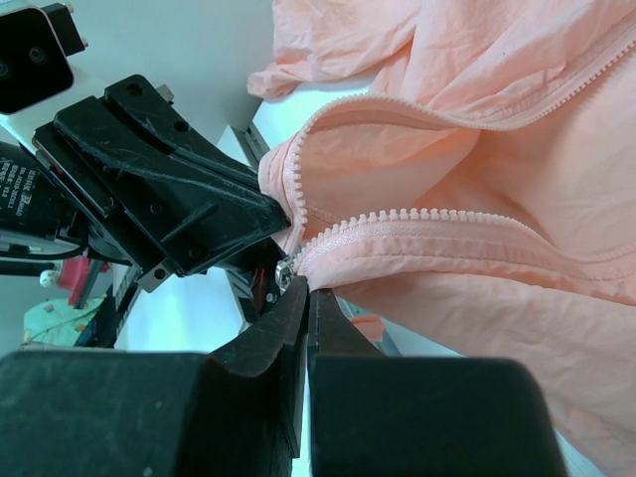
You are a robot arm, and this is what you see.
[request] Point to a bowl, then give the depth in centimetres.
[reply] I can't spot any bowl.
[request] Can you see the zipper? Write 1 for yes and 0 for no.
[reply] 1
